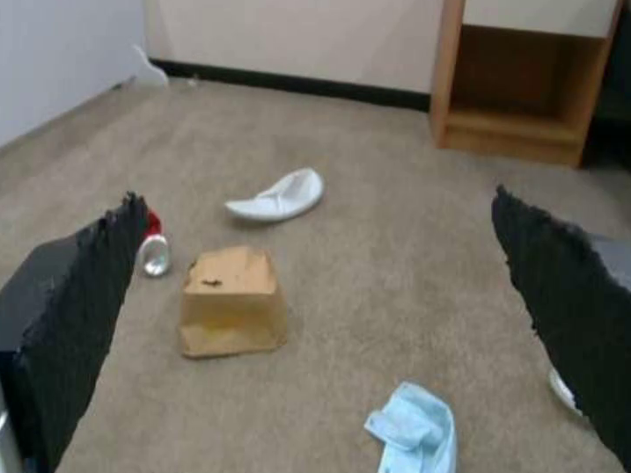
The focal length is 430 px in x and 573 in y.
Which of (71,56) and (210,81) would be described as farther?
(210,81)

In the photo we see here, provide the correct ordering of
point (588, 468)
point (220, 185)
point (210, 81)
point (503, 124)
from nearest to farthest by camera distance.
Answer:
point (588, 468) < point (220, 185) < point (503, 124) < point (210, 81)

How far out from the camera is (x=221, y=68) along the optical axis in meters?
1.655

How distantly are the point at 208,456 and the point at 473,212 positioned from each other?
74.8cm

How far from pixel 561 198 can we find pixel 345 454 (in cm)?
87.8

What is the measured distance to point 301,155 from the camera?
119.3cm

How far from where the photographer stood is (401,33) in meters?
1.514

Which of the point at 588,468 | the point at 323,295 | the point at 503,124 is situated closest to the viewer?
the point at 588,468

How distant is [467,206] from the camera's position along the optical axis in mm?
1044

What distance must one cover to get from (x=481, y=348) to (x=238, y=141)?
79.7 cm

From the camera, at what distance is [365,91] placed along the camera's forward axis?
1601mm

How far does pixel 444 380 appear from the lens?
629mm

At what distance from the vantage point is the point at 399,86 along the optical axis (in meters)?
1.581

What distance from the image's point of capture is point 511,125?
1.299 metres

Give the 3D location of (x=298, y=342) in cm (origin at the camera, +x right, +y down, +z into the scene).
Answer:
(-2.7, 12.0, 65.5)

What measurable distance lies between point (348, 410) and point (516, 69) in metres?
1.256

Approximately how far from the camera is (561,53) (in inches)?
55.11

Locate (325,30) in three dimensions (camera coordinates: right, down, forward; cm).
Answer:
(3.2, -56.6, 154.7)

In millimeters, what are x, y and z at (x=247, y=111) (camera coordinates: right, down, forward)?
(-234, -322, 1440)

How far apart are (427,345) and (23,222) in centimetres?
78.3

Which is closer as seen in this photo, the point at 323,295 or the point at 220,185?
the point at 323,295

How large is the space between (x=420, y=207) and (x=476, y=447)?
20.92 inches

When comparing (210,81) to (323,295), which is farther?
(210,81)
